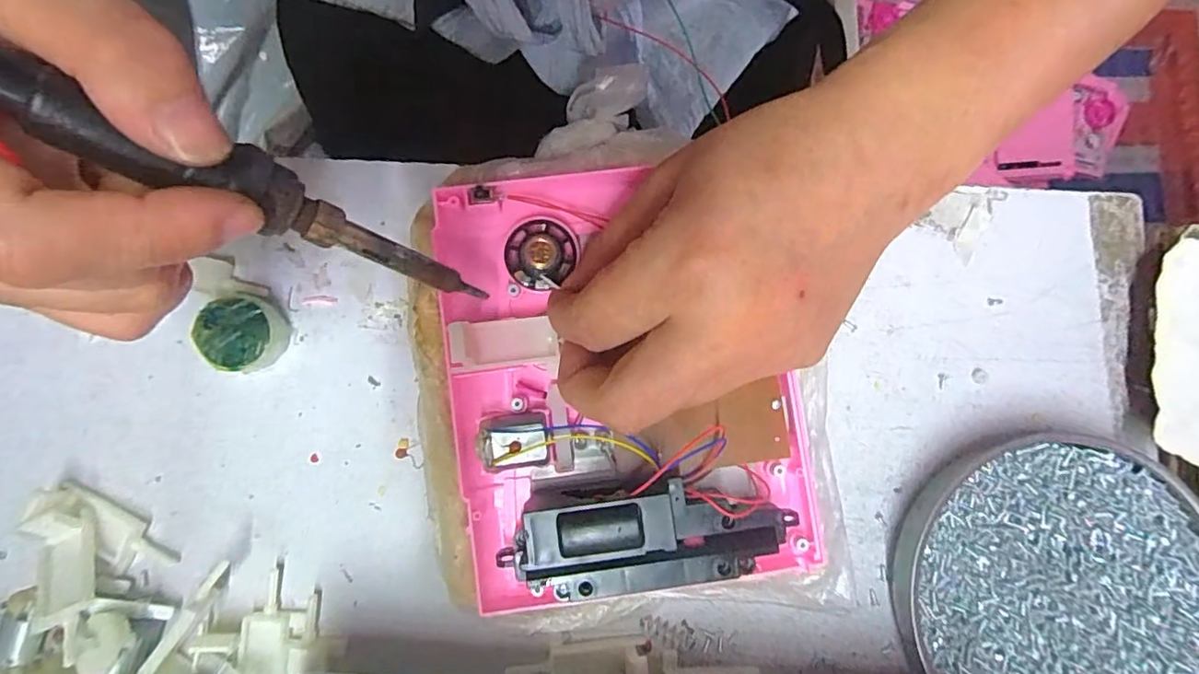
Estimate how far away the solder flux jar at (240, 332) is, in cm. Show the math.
Edge pixels: (189, 332), (291, 332)
Actual span ≈ 4.5 cm
Span in pixels = 291 − 189 = 102 px
Focal length ≈ 570 px
Depth = focal length × actual span ÷ span in pixels = 570 × 4.5 ÷ 102 = 25.1 cm
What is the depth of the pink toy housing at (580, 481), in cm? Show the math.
Edge pixels: (588, 171), (653, 591)
Actual span ≈ 16.3 cm
Span in pixels = √((653 − 588)² + (591 − 171)²) = 425 px
Depth = focal length × actual span ÷ span in pixels = 570 × 16.3 ÷ 425 = 21.9 cm
